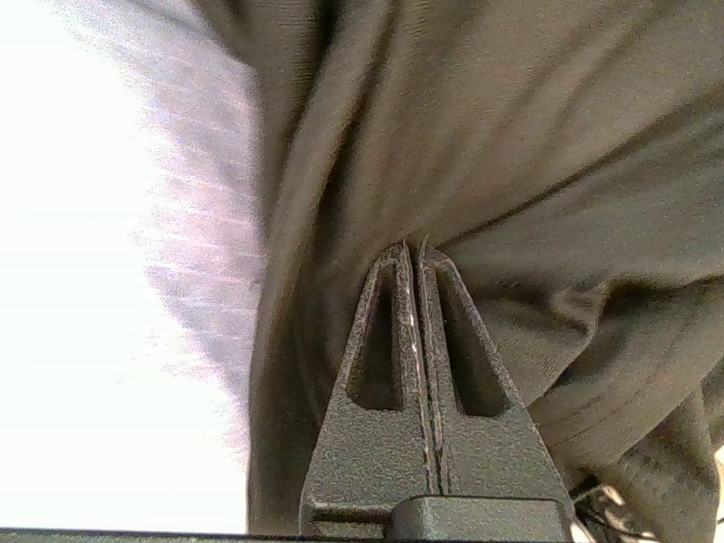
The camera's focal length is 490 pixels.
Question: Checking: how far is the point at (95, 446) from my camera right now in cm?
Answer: 12.1 cm.

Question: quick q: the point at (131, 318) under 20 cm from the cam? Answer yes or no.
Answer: Yes.

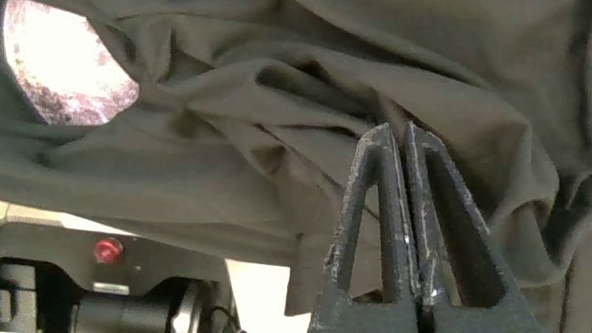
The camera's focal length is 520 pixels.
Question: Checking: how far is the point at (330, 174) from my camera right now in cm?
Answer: 17.4 cm.

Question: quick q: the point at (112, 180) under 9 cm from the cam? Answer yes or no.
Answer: No.

